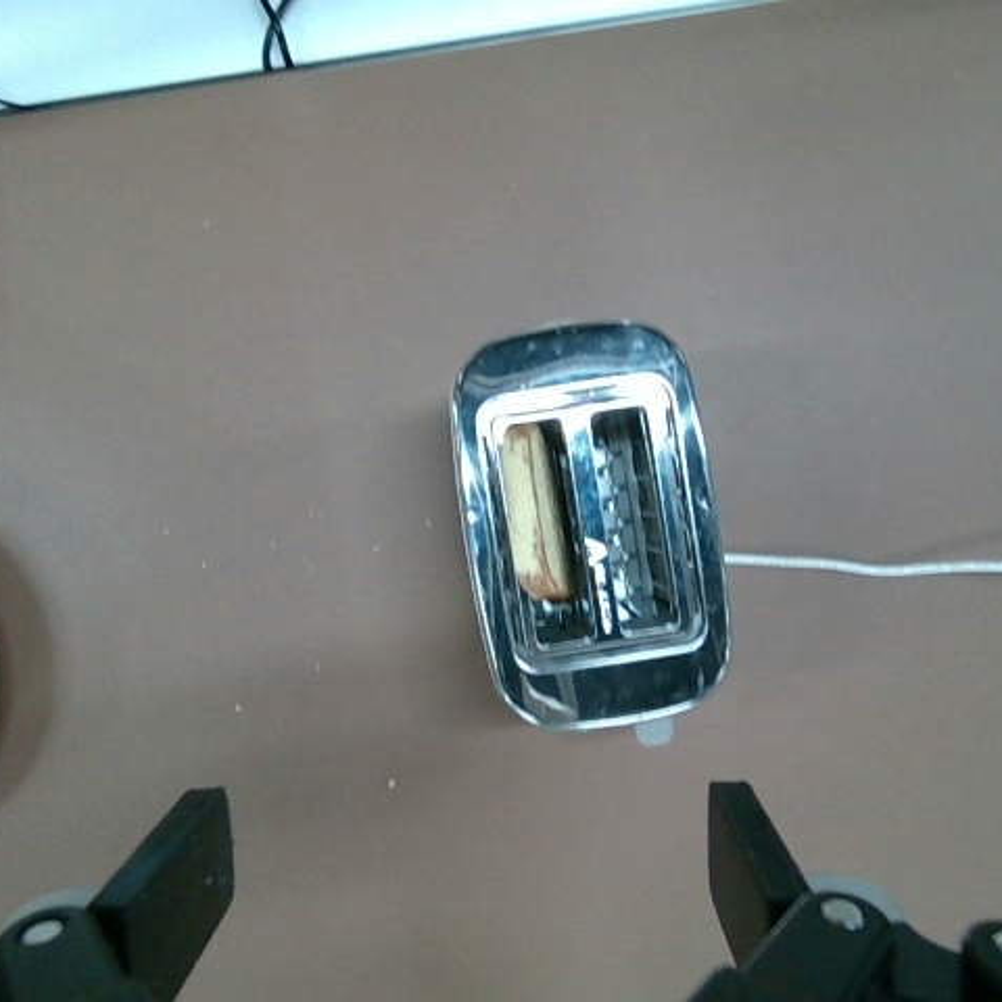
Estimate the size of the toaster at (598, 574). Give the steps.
True size ≈ 24.7 cm
Opposite edges: (557, 326), (624, 726)
Size in the image = √((624 − 557)² + (726 − 326)²) = 406 px
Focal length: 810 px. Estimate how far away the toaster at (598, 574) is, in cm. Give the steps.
Distance = focal length × true size ÷ size in the image = 810 × 24.7 ÷ 406 = 49.3 cm
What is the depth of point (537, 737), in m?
0.671
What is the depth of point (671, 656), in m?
0.488
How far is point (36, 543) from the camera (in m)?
0.667
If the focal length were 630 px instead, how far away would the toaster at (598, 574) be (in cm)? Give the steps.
Distance = focal length × true size ÷ size in the image = 630 × 24.7 ÷ 406 = 38.3 cm
